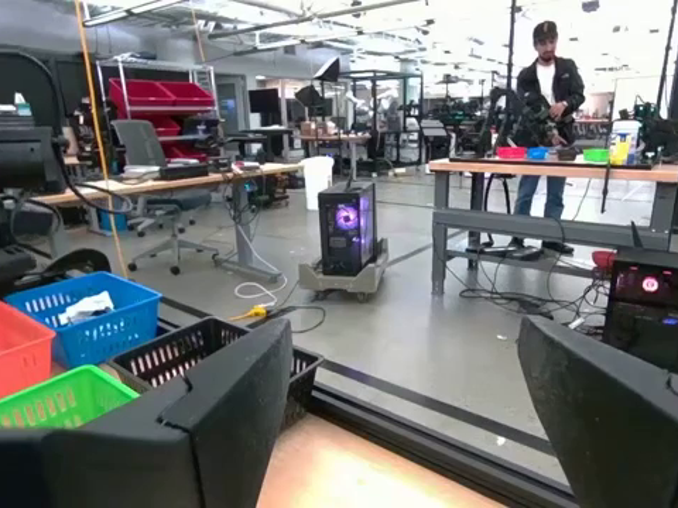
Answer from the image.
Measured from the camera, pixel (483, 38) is 175.5 in away.
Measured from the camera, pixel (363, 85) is 184.8 in away.
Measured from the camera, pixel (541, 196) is 100.5 in away.
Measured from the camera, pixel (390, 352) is 75.9 in away.
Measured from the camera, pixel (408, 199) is 164.0 in away.
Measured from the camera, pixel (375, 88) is 181.2 in away.
